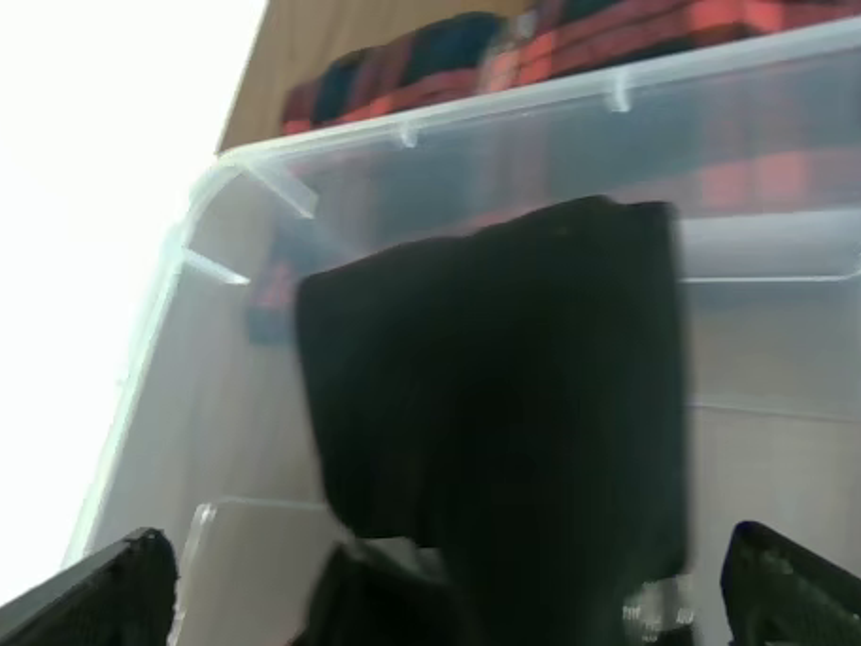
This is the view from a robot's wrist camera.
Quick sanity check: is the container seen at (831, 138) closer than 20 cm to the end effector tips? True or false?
true
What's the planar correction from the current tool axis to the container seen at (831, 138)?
It's 7.1 cm right and 5.7 cm up.
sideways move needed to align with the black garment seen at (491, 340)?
About 1.3 cm right.
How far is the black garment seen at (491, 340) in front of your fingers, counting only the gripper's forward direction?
5.2 cm along the approach axis.
